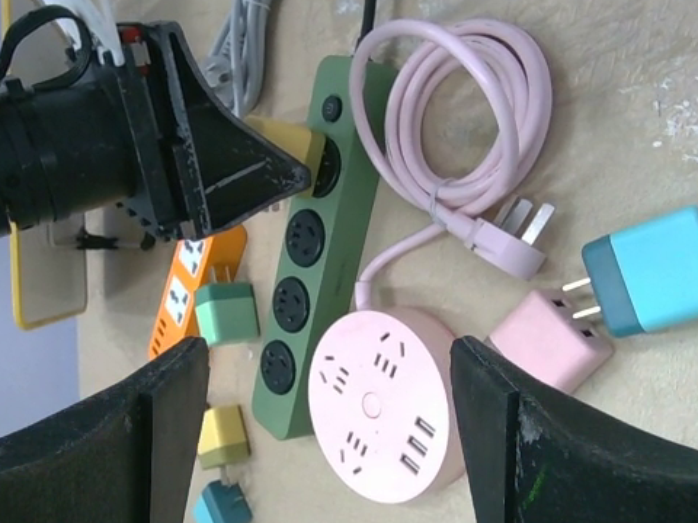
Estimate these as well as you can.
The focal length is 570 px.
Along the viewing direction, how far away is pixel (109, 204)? Roughly 268 mm.
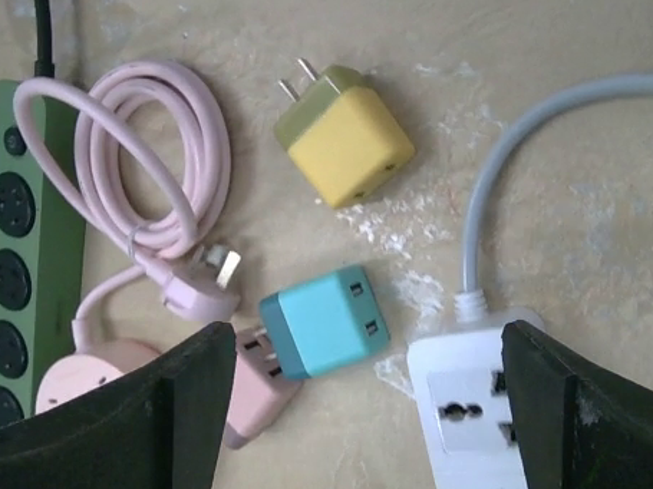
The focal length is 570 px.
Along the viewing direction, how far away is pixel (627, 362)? Roughly 205 mm.
